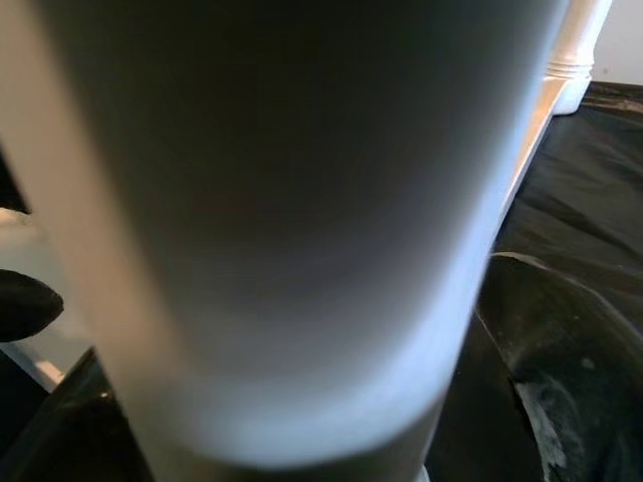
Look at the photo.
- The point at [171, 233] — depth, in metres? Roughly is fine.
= 0.05
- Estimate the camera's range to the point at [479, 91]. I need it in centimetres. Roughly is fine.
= 6
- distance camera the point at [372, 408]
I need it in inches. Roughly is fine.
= 3
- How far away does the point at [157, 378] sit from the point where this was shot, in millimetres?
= 61
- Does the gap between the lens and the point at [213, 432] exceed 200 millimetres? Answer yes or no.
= no
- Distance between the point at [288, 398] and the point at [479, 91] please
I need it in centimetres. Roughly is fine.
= 5
